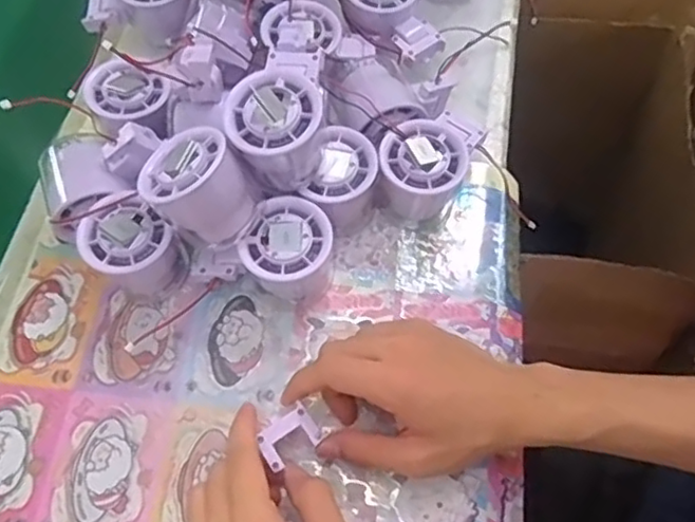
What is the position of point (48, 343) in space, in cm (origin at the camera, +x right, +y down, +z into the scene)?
(-19.7, 5.5, 43.6)

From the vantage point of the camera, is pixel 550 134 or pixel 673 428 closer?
pixel 673 428

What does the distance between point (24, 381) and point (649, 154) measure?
29.87 inches

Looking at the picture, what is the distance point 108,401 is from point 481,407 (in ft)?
0.76

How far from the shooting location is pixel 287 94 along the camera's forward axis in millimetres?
393

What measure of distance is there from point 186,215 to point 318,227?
0.269 ft

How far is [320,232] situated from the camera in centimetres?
41.9

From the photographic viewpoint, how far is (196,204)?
1.275ft

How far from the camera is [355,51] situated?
509 mm

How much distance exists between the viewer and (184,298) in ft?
1.48

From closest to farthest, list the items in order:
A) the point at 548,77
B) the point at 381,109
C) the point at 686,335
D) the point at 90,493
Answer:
the point at 90,493, the point at 381,109, the point at 686,335, the point at 548,77

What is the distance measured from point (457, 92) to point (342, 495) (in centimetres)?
31.6

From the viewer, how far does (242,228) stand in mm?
416

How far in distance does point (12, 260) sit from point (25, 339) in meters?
0.07

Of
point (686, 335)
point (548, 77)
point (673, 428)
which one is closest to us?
point (673, 428)

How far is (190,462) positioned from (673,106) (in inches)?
27.75

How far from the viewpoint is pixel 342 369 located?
1.219 ft

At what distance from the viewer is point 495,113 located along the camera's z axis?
0.53 meters

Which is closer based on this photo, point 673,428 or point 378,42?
point 673,428

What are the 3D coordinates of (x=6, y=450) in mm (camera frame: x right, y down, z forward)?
(-207, 115, 403)

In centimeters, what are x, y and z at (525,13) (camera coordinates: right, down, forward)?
(22.9, -31.9, 85.4)

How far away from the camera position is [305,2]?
49.8 cm
